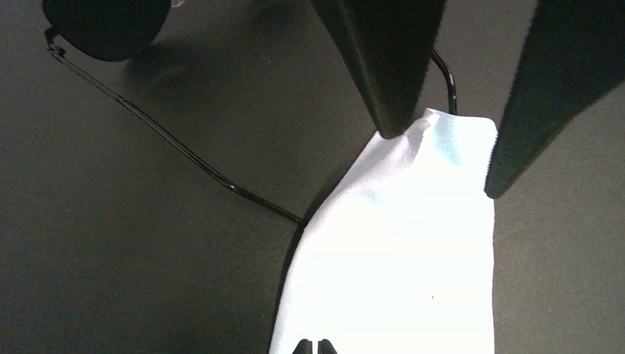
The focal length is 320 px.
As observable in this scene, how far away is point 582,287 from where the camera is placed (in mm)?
152

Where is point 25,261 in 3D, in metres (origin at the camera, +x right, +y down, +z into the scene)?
(-0.137, 0.039, 0.150)

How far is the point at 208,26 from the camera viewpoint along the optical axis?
181 millimetres

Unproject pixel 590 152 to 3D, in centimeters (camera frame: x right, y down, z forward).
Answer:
(14.6, -1.4, 16.8)

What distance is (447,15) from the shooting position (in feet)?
0.610

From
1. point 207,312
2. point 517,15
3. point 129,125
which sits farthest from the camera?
point 517,15

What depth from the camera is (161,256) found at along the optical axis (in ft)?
0.499

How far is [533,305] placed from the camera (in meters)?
0.150

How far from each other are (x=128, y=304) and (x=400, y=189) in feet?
0.453

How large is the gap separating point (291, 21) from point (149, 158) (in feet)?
0.356

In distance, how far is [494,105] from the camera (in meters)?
0.174

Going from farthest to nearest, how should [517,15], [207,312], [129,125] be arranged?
[517,15] → [129,125] → [207,312]

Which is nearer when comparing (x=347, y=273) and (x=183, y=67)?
(x=347, y=273)

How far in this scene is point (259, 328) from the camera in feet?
0.478

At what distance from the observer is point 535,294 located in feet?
0.496

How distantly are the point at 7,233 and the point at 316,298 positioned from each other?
15.2cm

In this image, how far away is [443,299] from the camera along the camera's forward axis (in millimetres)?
149

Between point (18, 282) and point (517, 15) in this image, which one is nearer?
point (18, 282)

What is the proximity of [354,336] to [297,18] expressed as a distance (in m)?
0.171

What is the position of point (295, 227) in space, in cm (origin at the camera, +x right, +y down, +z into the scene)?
(-1.0, 2.3, 15.7)

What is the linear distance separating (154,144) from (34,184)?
0.061m

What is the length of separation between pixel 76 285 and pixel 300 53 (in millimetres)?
161

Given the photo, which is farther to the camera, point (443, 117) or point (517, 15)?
point (517, 15)
